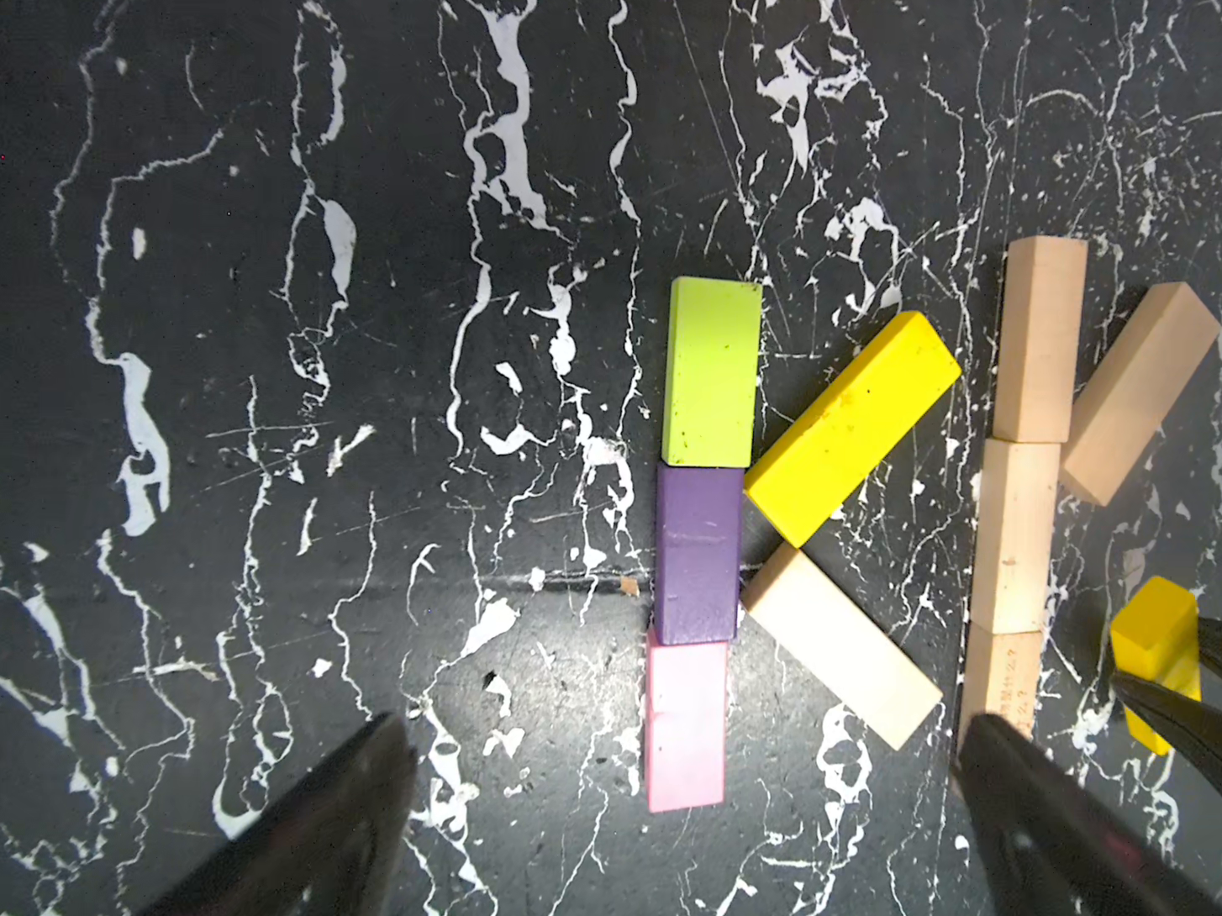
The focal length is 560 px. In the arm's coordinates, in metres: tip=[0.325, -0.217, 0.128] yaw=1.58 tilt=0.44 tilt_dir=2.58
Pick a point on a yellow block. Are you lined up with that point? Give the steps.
Yellow block: pixel (898, 377)
Going straight down, the gripper lands at: (617, 541)
Error right in the image ~ 0.104 m
Error up in the image ~ 0.055 m
Image right, in the arm's axes = (cos(yaw), sin(yaw)) = (cos(1.58), sin(1.58)) = (-0.009, 1.000)
Image up, in the arm's axes = (-sin(yaw), cos(yaw)) = (-1.000, -0.009)
Move = error right * image right + error up * image up = 0.104 * (-0.009, 1.000) + 0.055 * (-1.000, -0.009) = (-0.056, 0.104) m
New position = tip + move = (0.325, -0.217) + (-0.056, 0.104) = (0.269, -0.113) m
Distance to move = sqrt((-0.056)**2 + 0.104**2) = 0.118 m
Lined up (within 0.02 m)? 0.118 >= 0.02, so no
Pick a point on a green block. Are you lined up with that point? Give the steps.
Green block: pixel (713, 335)
Going straight down, the gripper lands at: (617, 541)
Error right in the image ~ 0.033 m
Error up in the image ~ 0.070 m
Image right, in the arm's axes = (cos(yaw), sin(yaw)) = (cos(1.58), sin(1.58)) = (-0.009, 1.000)
Image up, in the arm's axes = (-sin(yaw), cos(yaw)) = (-1.000, -0.009)
Move = error right * image right + error up * image up = 0.033 * (-0.009, 1.000) + 0.070 * (-1.000, -0.009) = (-0.070, 0.032) m
New position = tip + move = (0.325, -0.217) + (-0.070, 0.032) = (0.255, -0.185) m
Distance to move = sqrt((-0.070)**2 + 0.032**2) = 0.077 m
Lined up (within 0.02 m)? 0.077 >= 0.02, so no
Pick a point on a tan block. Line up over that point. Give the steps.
Tan block: pixel (1044, 286)
Going straight down, the gripper lands at: (617, 541)
Error right in the image ~ 0.166 m
Error up in the image ~ 0.088 m
Image right, in the arm's axes = (cos(yaw), sin(yaw)) = (cos(1.58), sin(1.58)) = (-0.009, 1.000)
Image up, in the arm's axes = (-sin(yaw), cos(yaw)) = (-1.000, -0.009)
Move = error right * image right + error up * image up = 0.166 * (-0.009, 1.000) + 0.088 * (-1.000, -0.009) = (-0.089, 0.165) m
New position = tip + move = (0.325, -0.217) + (-0.089, 0.165) = (0.236, -0.052) m
Distance to move = sqrt((-0.089)**2 + 0.165**2) = 0.187 m
Lined up before moving (within 0.02 m)? 0.187 >= 0.02, so no
